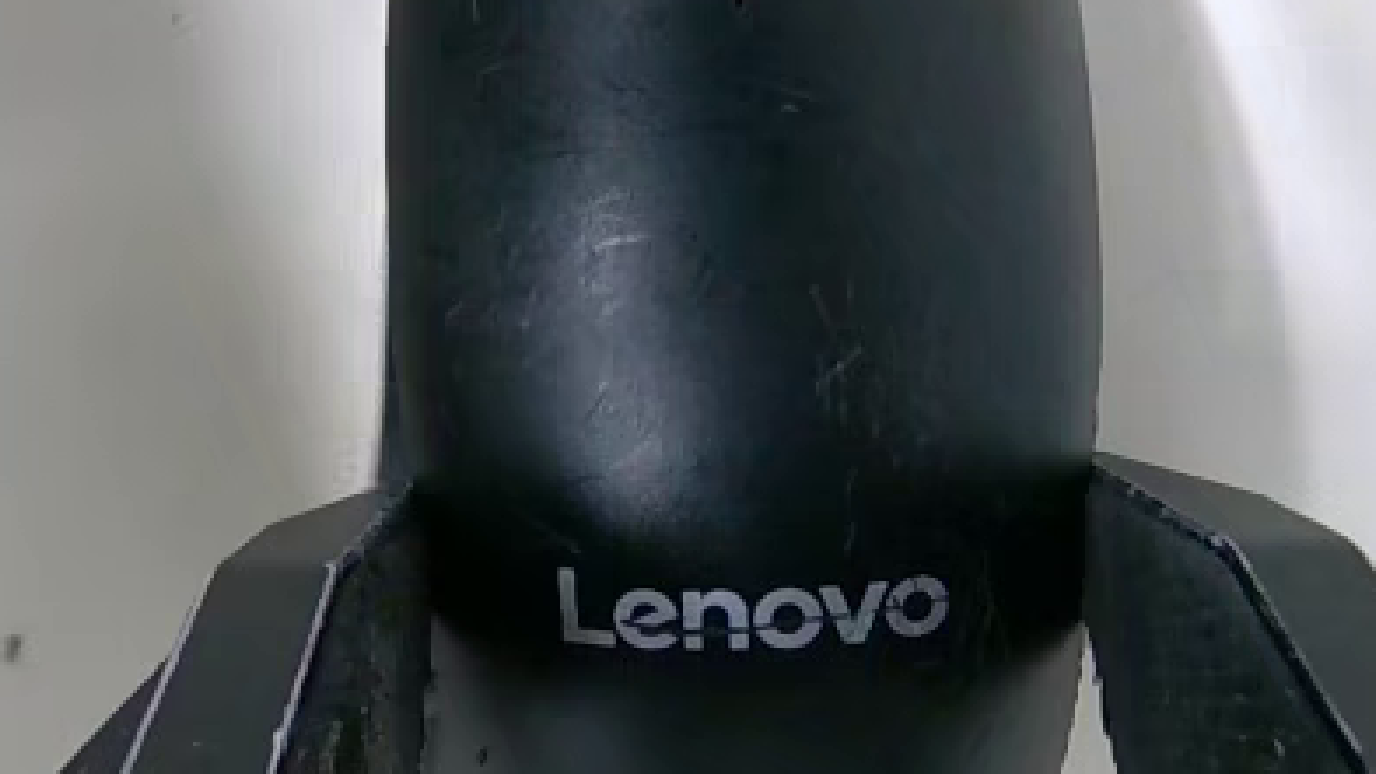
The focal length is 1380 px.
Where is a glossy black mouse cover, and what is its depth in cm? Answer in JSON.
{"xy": [747, 281], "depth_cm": 8.8}
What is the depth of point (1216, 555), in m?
0.075
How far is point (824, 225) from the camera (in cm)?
8.9
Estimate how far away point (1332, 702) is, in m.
0.063
